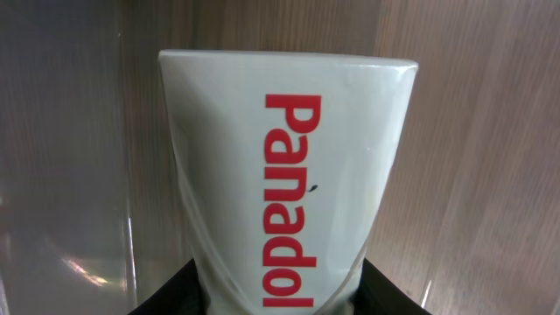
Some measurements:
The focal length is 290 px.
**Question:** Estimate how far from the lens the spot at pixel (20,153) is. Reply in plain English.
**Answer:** The spot at pixel (20,153) has a depth from the camera of 14.3 cm.

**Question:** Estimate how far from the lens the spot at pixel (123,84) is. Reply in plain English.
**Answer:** The spot at pixel (123,84) has a depth from the camera of 13.2 cm.

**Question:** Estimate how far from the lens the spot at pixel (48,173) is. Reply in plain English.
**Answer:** The spot at pixel (48,173) has a depth from the camera of 14.6 cm.

